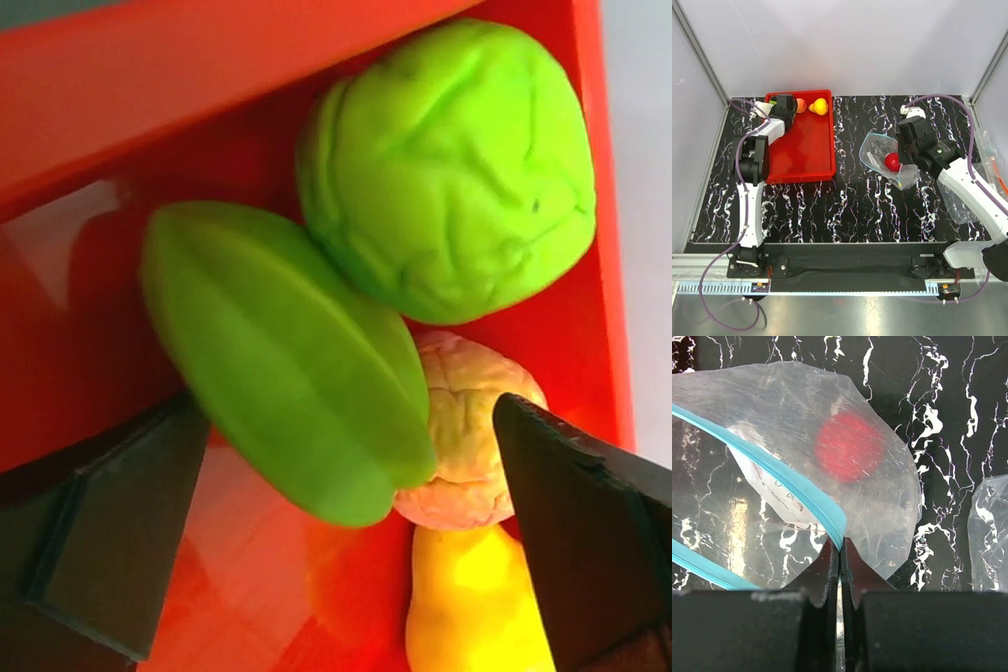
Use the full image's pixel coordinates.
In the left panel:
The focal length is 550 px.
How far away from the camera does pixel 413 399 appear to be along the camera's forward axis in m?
0.12

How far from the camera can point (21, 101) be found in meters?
0.06

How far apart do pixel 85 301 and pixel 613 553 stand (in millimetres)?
121

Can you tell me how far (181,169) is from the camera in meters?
0.14

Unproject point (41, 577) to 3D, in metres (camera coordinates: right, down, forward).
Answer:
(-0.040, 0.033, 0.075)

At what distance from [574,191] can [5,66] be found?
10.0 cm

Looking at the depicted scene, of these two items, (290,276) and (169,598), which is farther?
(169,598)

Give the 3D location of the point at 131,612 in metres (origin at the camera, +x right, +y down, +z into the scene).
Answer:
(-0.039, 0.053, 0.105)

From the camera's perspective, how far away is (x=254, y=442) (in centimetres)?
10.9

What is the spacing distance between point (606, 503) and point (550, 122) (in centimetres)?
7.4

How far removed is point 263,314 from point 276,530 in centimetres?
10.3

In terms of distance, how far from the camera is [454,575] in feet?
0.71

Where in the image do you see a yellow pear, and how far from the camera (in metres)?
(472, 602), 0.211 metres

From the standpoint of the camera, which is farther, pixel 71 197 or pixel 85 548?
pixel 71 197

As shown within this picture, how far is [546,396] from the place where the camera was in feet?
0.65

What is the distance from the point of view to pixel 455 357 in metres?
0.18

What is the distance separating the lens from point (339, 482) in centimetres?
11.8

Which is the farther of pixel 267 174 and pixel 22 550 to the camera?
pixel 267 174
